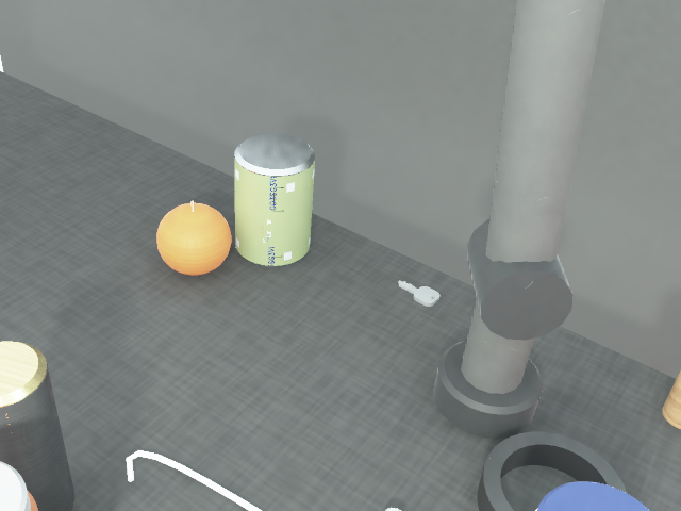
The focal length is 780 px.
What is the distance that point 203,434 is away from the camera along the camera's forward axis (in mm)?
589

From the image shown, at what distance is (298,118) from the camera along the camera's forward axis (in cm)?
114.0

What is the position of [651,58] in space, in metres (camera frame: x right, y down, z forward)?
(0.322, -0.204, 0.819)

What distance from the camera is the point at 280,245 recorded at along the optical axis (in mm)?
736

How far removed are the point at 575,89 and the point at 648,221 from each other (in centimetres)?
51.0

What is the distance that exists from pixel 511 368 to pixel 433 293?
167 millimetres

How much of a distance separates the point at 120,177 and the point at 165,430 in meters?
0.369

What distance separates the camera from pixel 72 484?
529 millimetres

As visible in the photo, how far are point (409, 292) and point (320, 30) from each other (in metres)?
0.459

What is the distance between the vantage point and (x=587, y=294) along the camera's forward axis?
1000mm

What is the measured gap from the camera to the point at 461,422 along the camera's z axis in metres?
0.603

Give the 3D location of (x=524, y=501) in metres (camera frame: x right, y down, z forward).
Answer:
(0.131, 0.176, 0.564)

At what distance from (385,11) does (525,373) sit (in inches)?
21.18

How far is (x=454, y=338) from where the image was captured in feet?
2.283

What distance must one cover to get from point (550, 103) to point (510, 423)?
0.843 ft

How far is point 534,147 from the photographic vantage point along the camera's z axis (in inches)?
18.53

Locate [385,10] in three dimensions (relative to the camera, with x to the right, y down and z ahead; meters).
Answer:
(0.056, -0.304, 0.972)

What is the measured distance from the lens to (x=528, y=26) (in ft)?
1.425
